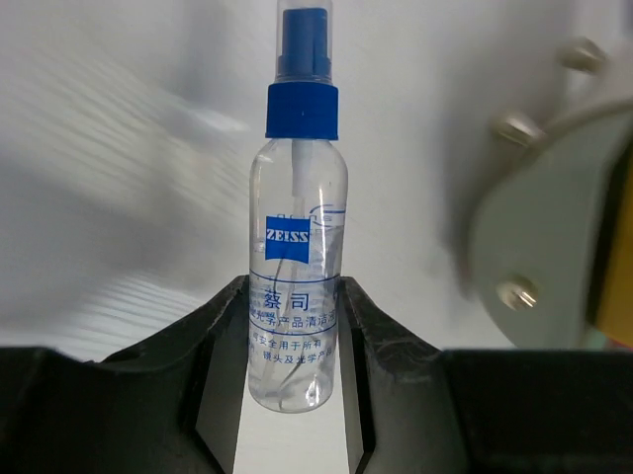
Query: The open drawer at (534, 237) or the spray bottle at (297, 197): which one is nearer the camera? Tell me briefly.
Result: The spray bottle, by the look of it.
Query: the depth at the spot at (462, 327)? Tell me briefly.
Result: Approximately 0.339 metres.
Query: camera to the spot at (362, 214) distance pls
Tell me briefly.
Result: About 0.213 metres.
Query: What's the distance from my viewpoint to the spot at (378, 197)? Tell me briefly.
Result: Roughly 0.217 metres.
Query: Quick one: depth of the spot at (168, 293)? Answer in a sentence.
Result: It's 0.156 metres away.
